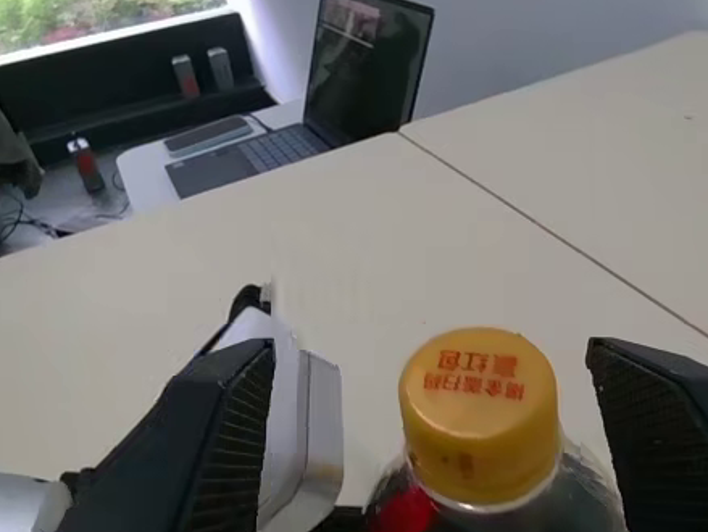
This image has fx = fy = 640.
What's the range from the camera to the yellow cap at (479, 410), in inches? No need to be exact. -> Approximately 4 inches.
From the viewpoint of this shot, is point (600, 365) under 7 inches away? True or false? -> True
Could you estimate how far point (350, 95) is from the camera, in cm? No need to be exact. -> Around 96 centimetres.
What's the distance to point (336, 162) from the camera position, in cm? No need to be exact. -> 58 centimetres or so.
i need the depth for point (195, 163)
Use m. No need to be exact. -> Approximately 1.02 metres.
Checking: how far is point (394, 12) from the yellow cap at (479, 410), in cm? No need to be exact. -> That's roughly 85 centimetres.
